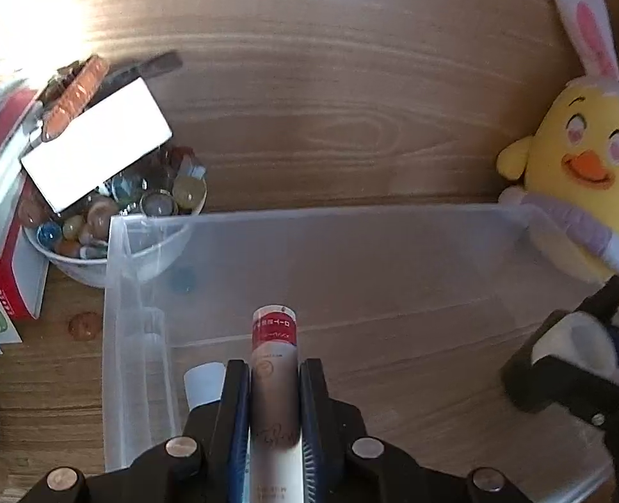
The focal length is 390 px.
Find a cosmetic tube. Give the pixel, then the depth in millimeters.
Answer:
(275, 436), 100 millimeters

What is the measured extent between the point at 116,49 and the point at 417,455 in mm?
283

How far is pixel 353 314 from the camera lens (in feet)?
0.77

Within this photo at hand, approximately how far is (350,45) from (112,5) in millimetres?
156

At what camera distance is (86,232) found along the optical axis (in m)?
0.17

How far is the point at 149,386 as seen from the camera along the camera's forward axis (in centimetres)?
15.9

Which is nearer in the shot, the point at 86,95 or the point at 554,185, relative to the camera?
the point at 86,95

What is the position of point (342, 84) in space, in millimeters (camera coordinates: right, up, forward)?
(25, 118, 263)

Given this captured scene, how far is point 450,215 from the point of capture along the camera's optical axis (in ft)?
0.69

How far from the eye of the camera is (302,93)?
0.26 m

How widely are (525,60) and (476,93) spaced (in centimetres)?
6.5

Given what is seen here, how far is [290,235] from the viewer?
0.18 m

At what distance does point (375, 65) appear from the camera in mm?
260

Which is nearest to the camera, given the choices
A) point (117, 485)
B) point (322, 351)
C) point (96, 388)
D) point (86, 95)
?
point (117, 485)

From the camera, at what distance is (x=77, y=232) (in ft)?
0.57

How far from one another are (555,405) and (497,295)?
94 millimetres

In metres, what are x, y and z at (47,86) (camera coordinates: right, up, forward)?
(-0.148, 0.098, 0.176)

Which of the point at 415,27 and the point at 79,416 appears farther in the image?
the point at 415,27
